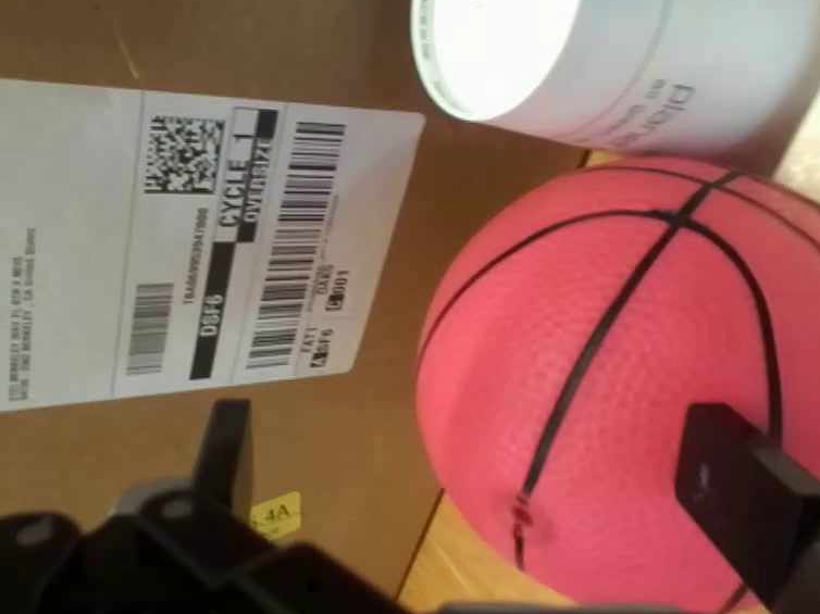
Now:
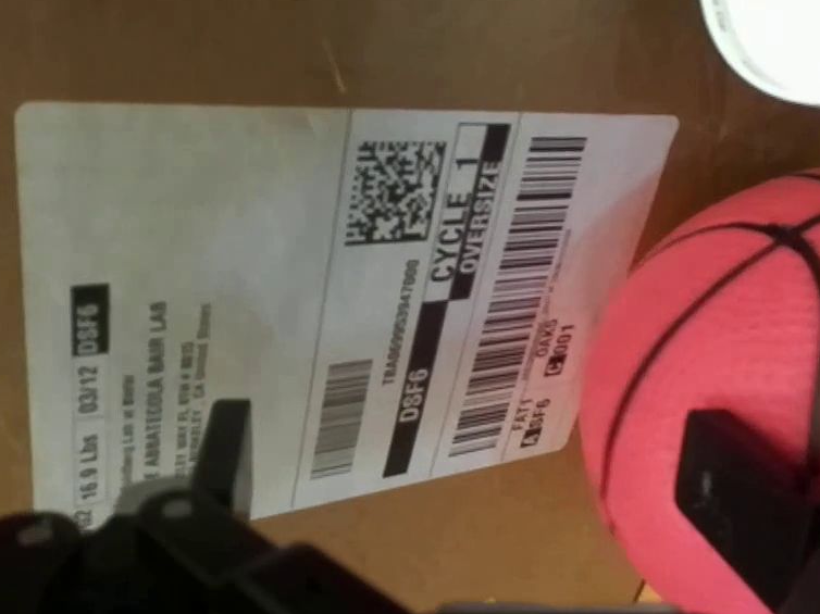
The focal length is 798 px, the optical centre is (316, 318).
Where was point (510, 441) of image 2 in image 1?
[301, 361]
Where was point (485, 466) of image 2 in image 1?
[280, 379]
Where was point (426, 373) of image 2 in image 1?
[221, 298]
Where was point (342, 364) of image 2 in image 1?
[147, 285]
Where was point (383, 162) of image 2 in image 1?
[172, 132]
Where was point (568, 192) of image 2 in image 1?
[333, 166]
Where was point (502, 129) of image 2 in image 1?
[272, 114]
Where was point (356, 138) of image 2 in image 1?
[149, 113]
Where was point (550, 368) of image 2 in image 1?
[331, 304]
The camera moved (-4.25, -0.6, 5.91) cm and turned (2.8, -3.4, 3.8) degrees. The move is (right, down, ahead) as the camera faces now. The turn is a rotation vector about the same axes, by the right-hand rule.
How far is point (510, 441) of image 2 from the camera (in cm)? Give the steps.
Match in image 1: (301, 361)
Lens distortion: small
Without the rotation = (301, 361) rotated by (-2.8, 3.4, -3.8) degrees = (353, 400)
Parallax in x = 353 - 510 = -157 px
Pixels from centre = 353 - 316 = 37 px
Depth = (focal length * move right - pixels from centre * move ahead) / parallax = (798 * (-4.25) - 37 * 5.91) / (-157) = (-3391.5 - 218.67) / (-157) = -3610.17 / (-157) = 23.0 cm
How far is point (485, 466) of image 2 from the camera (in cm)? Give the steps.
Match in image 1: (280, 379)
Lens distortion: small
Without the rotation = (280, 379) rotated by (-2.8, 3.4, -3.8) degrees = (333, 419)
Parallax in x = 333 - 485 = -152 px
Pixels from centre = 333 - 316 = 17 px
Depth = (focal length * move right - pixels from centre * move ahead) / parallax = (798 * (-4.25) - 17 * 5.91) / (-152) = (-3391.5 - 100.47) / (-152) = -3491.97 / (-152) = 23.0 cm
